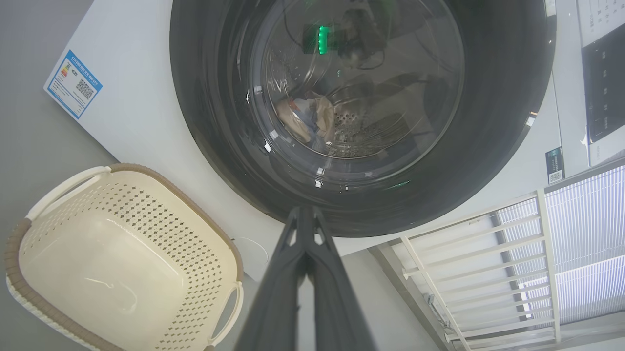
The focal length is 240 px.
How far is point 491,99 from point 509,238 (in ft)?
5.009

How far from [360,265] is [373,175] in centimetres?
99.8

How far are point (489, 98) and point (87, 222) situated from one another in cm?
60.8

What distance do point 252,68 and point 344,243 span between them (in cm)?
34.6

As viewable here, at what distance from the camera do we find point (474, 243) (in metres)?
1.425

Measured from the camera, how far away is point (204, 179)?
0.425m

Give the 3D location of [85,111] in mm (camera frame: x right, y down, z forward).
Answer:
(-382, -102, 386)

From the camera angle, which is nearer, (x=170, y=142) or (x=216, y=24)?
(x=216, y=24)

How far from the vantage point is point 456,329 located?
1.698 metres

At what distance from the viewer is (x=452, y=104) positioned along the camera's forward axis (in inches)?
12.28

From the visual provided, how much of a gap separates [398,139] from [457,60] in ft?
0.428

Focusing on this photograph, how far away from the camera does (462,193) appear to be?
0.342 m

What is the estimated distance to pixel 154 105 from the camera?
1.178 feet

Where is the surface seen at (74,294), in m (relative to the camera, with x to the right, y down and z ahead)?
(-0.339, 0.175, 0.322)

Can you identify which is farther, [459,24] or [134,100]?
[134,100]

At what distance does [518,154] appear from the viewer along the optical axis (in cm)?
32.3

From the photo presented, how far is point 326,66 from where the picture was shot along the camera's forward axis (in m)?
0.363

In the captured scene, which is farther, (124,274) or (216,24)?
(124,274)

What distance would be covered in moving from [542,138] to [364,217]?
26.5cm

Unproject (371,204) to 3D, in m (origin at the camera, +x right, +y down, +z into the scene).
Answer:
(0.094, 0.051, 0.377)

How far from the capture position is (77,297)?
1.061 feet
